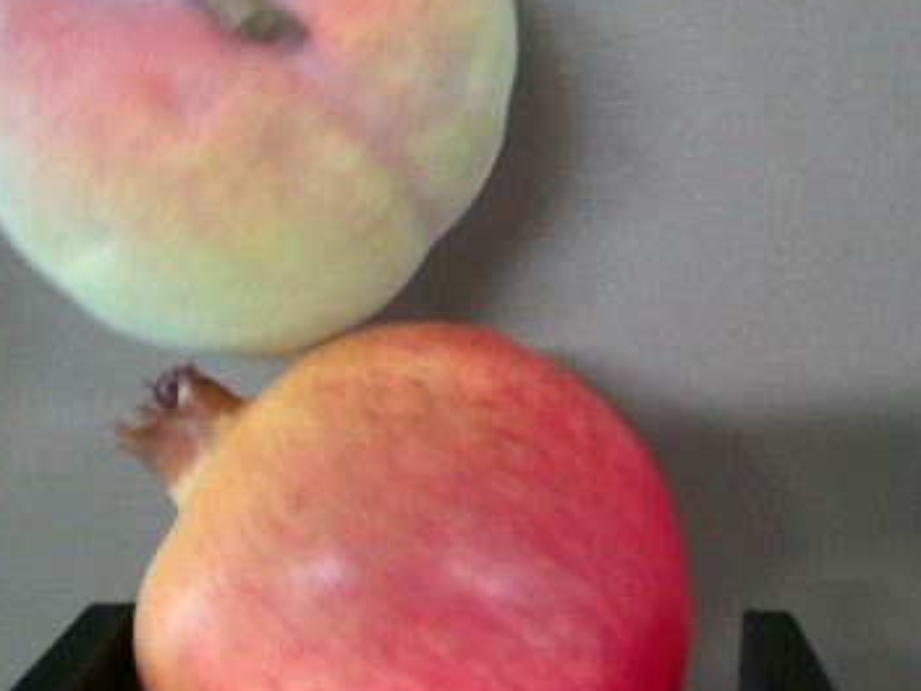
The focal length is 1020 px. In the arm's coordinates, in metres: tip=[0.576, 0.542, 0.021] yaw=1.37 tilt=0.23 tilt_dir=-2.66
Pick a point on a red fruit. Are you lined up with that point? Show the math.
Red fruit: pixel (419, 600)
Going straight down, the gripper lands at: (453, 634)
Error right in the image ~ 0.007 m, ignoring height (the point only appears left of the landing spot because of the viewpoint)
Error up in the image ~ 0.019 m
Image right, in the arm's axes = (cos(yaw), sin(yaw)) = (cos(1.37), sin(1.37)) = (0.199, 0.980)
Image up, in the arm's axes = (-sin(yaw), cos(yaw)) = (-0.980, 0.199)
Move = error right * image right + error up * image up = 0.007 * (0.199, 0.980) + 0.019 * (-0.980, 0.199) = (-0.017, 0.011) m
New position = tip + move = (0.576, 0.542) + (-0.017, 0.011) = (0.559, 0.553) m
Length of the move = sqrt((-0.017)**2 + 0.011**2) = 0.02025 m
Lined up (within 0.02 m)? 0.02025 >= 0.02, so no
